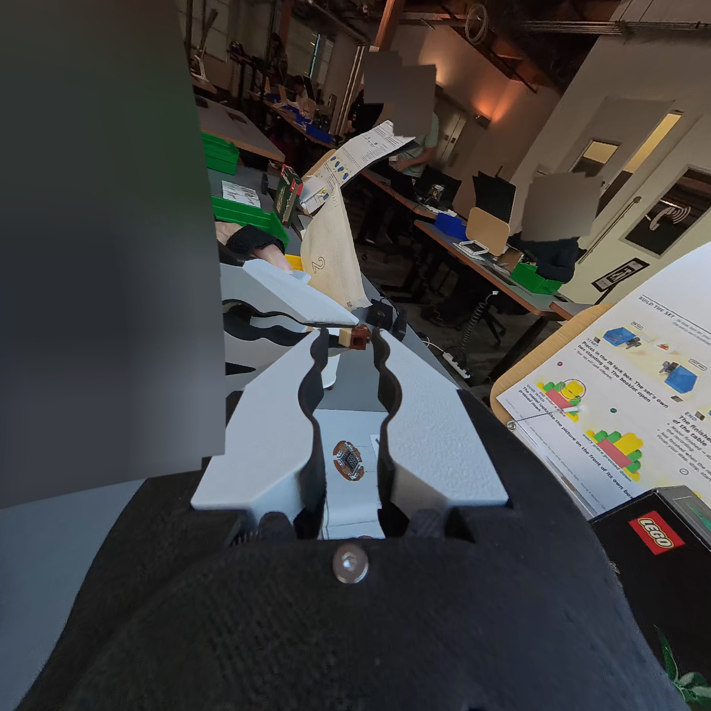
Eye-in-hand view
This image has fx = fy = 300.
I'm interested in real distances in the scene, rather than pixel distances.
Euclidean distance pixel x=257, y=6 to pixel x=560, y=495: 724.6 cm
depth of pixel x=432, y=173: 320.3 cm
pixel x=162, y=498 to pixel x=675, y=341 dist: 53.2 cm
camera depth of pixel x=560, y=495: 6.4 cm
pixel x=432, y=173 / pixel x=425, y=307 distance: 155.6 cm
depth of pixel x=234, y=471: 7.0 cm
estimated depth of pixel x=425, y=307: 282.6 cm
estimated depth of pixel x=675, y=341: 36.7 cm
